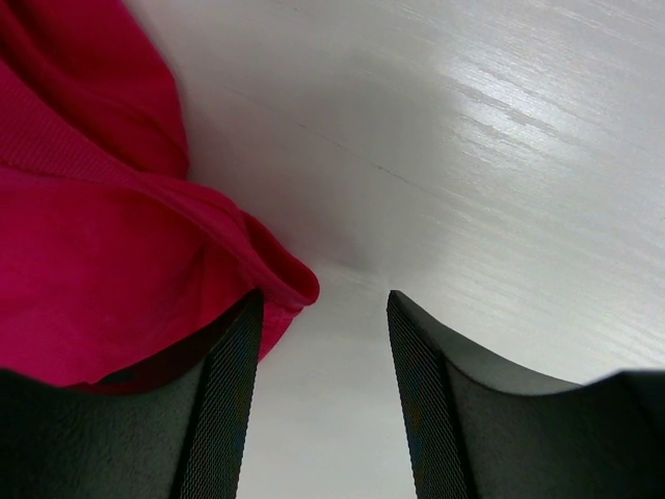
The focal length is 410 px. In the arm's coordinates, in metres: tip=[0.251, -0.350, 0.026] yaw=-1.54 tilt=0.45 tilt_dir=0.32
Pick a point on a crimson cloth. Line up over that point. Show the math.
Crimson cloth: pixel (126, 255)
Going straight down, the gripper lands at: (328, 285)
Gap right in the picture ≈ -0.061 m
Gap up in the picture ≈ 0.024 m
Picture right, in the arm's axes = (cos(yaw), sin(yaw)) = (cos(-1.54), sin(-1.54)) = (0.031, -1.000)
Picture up, in the arm's axes = (-sin(yaw), cos(yaw)) = (1.000, 0.031)
Move = gap right × picture right + gap up × picture up = -0.061 × (0.031, -1.000) + 0.024 × (1.000, 0.031) = (0.022, 0.062) m
New position = tip + move = (0.251, -0.350) + (0.022, 0.062) = (0.273, -0.288) m
Length of the move = √(0.022² + 0.062²) = 0.066 m
Lined up before moving (within 0.02 m)? 0.066 ≥ 0.02, so no
